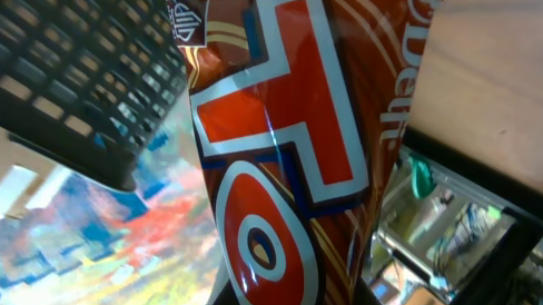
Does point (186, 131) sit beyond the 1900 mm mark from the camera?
No.
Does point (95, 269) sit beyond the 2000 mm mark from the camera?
No.
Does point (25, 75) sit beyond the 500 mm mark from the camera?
No.
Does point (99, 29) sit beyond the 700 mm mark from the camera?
No.
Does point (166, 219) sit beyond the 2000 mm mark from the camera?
No.
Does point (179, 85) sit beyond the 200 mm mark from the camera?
Yes.
